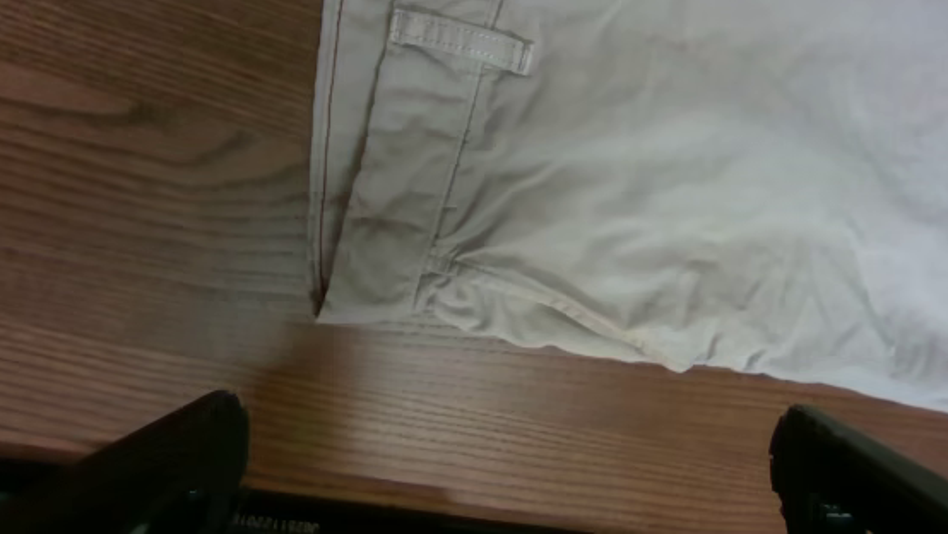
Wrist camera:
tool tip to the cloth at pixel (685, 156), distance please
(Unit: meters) 0.183 meters
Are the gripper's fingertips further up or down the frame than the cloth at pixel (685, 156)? down
